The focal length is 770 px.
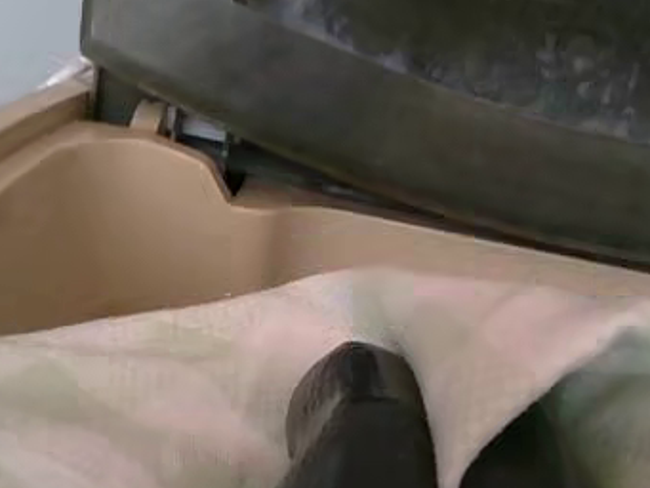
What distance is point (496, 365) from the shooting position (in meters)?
0.070

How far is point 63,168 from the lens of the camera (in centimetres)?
28.1

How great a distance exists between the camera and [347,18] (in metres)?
0.346

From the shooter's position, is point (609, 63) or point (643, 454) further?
point (609, 63)

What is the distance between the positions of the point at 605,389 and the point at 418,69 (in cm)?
29.1

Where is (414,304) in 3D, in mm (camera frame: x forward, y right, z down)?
(92, 11, 7)

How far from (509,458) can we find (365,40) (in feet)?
1.003

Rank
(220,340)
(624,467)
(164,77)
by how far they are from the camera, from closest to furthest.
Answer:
(624,467)
(220,340)
(164,77)

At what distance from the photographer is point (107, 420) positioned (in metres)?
0.090

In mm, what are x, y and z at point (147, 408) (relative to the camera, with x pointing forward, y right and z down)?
(94, -22, 20)

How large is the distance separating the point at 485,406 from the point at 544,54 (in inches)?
12.47

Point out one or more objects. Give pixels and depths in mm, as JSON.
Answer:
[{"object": "washer", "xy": [507, 231], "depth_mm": 320}]

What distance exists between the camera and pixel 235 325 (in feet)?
0.353

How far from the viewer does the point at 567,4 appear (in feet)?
1.142

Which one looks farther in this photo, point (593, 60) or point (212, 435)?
point (593, 60)

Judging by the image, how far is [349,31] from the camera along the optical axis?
0.347 metres

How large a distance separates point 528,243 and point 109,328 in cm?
24.1

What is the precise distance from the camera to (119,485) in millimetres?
78
